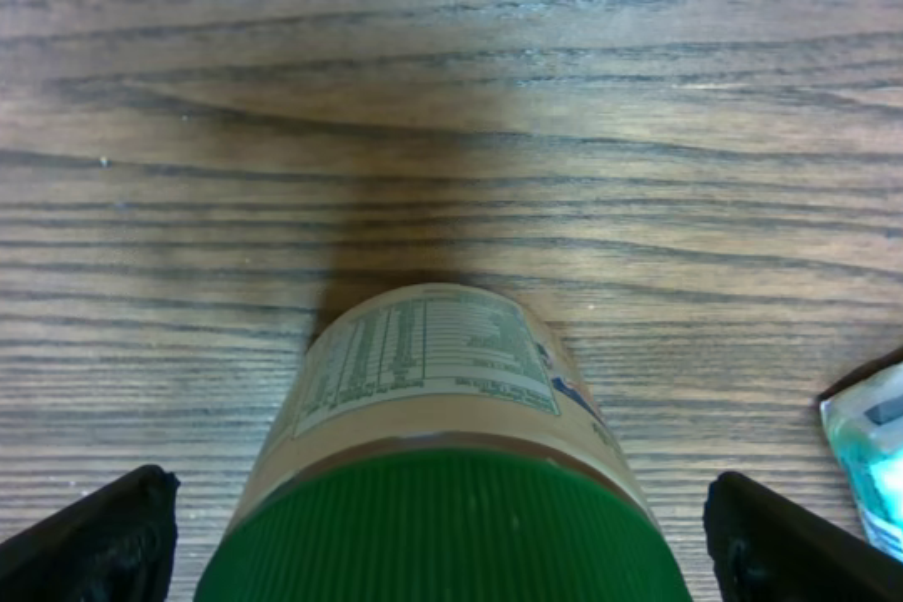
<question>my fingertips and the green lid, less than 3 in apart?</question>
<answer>Yes</answer>
